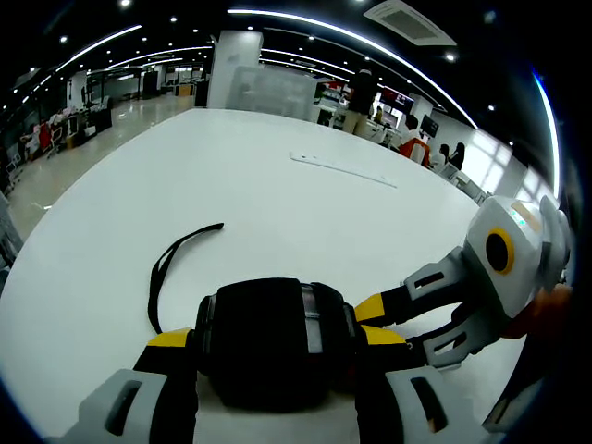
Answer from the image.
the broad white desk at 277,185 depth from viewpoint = 31.0 cm
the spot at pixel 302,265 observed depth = 19.9 cm
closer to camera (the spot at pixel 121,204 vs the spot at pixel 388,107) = the spot at pixel 121,204
